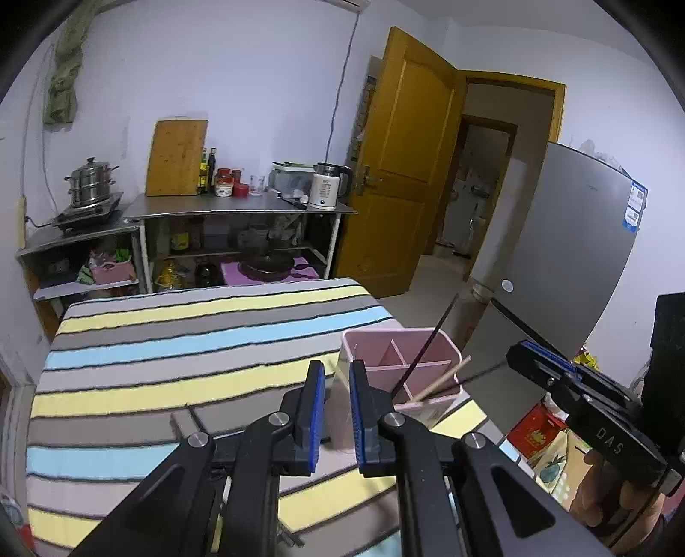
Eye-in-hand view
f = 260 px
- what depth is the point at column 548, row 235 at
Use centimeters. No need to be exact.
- 78 cm
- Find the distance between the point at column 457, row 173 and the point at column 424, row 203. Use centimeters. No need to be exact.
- 188 cm
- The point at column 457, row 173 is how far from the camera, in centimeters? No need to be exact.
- 306 cm
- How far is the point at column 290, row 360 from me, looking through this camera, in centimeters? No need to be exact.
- 43 cm
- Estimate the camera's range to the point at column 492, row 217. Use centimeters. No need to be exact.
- 251 cm
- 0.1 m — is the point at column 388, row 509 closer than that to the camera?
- nope
